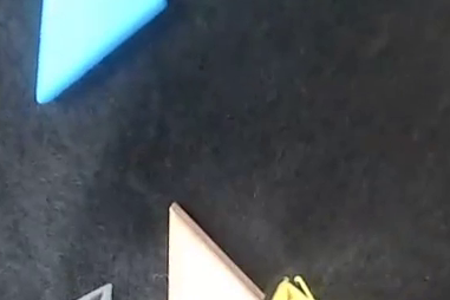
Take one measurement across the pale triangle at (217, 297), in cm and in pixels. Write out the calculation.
Physical size ≈ 2.4 cm
Endpoints: (168, 296), (264, 298)
Size in pixels = √((264 − 168)² + (298 − 296)²) = 96 px
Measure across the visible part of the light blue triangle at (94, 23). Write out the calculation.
Physical size ≈ 2.0 cm
Endpoints: (40, 20), (143, 27)
Size in pixels = √((143 − 40)² + (27 − 20)²) = 103 px
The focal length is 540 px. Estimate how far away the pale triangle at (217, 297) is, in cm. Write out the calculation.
Depth = focal length × physical size / size in pixels = 540 × 2.4 / 96 = 13.5 cm
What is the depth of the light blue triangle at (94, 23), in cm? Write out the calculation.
Depth = focal length × physical size / size in pixels = 540 × 2.0 / 103 = 10.5 cm
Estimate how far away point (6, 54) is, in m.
0.12
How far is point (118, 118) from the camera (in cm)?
12.1
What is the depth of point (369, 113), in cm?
11.7
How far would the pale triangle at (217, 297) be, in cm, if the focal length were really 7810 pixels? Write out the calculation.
Depth = focal length × physical size / size in pixels = 7810 × 2.4 / 96 = 195.2 cm
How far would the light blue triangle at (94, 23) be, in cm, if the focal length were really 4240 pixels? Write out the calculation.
Depth = focal length × physical size / size in pixels = 4240 × 2.0 / 103 = 82.3 cm
